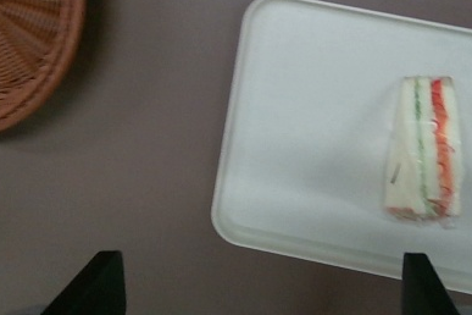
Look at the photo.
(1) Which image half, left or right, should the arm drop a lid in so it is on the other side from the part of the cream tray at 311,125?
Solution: Left
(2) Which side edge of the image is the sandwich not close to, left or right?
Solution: Left
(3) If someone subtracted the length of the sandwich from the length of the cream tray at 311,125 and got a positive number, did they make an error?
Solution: No
